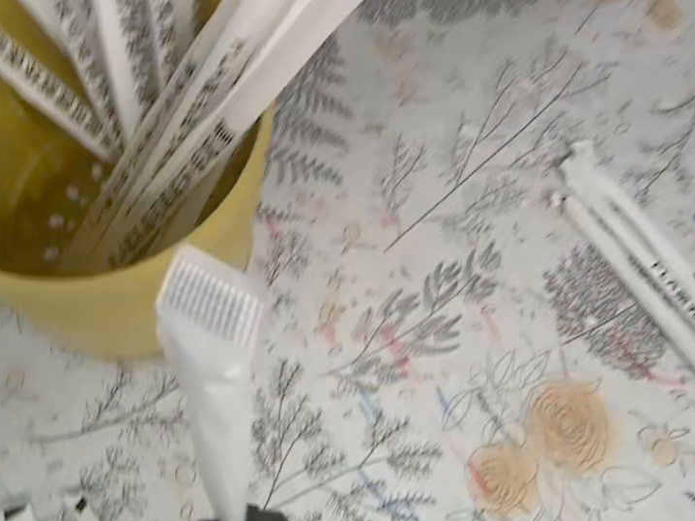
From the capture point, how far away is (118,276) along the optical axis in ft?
0.53

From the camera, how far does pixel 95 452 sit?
11.49 inches

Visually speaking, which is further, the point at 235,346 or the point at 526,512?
the point at 526,512

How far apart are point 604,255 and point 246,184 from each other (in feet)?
0.77

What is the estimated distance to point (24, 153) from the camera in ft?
0.86

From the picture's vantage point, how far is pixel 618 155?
0.38 metres

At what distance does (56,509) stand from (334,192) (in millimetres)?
192

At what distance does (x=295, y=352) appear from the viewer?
1.056 feet

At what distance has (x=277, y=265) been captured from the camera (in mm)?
331

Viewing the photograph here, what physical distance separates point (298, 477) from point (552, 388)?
4.97 inches

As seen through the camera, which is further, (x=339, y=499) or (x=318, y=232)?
(x=318, y=232)

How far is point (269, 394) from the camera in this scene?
1.029ft

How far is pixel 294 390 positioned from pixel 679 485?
17.4cm

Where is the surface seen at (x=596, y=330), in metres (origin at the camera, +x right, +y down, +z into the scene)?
(0.116, 0.029, 0.352)

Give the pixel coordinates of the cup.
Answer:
(91, 313)

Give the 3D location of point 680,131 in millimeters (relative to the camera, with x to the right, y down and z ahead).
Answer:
(177, -69, 395)

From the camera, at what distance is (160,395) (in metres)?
0.30

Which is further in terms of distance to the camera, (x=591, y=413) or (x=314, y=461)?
(x=591, y=413)
